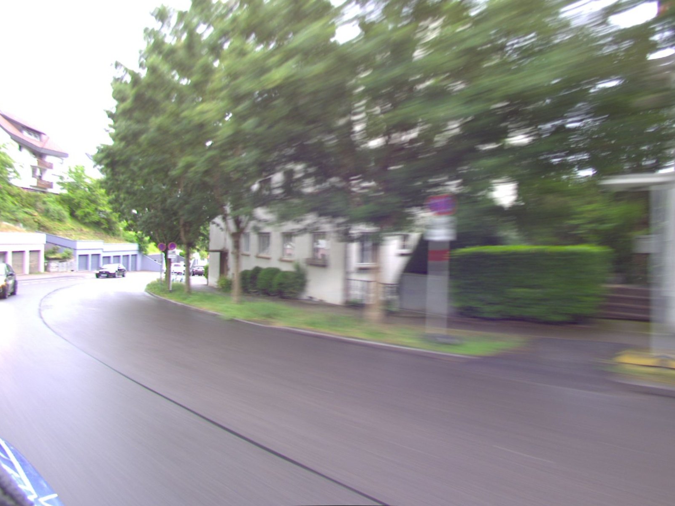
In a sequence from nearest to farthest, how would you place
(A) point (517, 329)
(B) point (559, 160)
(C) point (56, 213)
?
(B) point (559, 160)
(A) point (517, 329)
(C) point (56, 213)

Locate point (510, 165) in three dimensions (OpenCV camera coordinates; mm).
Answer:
(3035, -1484, 7283)

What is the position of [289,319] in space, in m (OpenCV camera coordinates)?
(-1.32, 1.79, 11.62)

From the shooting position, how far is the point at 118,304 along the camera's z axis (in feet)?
56.0

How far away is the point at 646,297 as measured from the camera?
10.4 m

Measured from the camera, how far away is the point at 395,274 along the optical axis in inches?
651

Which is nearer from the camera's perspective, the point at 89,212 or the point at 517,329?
the point at 517,329

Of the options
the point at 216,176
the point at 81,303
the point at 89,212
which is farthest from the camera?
the point at 89,212

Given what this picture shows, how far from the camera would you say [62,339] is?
8.37 metres

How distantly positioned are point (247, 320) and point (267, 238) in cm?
1158

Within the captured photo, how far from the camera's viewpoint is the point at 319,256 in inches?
737

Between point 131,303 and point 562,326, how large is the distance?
15.8 meters

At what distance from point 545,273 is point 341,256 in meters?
7.46

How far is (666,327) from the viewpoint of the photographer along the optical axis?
9.08 m

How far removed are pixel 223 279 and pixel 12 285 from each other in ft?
34.2

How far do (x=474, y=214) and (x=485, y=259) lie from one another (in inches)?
135

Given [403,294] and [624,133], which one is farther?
[403,294]

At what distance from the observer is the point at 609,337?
27.0 feet

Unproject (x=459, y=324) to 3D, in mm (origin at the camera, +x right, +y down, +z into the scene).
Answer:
(3148, 1801, 10750)

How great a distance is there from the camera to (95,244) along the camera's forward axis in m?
58.2

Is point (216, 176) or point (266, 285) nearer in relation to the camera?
point (216, 176)

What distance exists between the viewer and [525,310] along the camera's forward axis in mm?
10289

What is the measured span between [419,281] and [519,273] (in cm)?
323
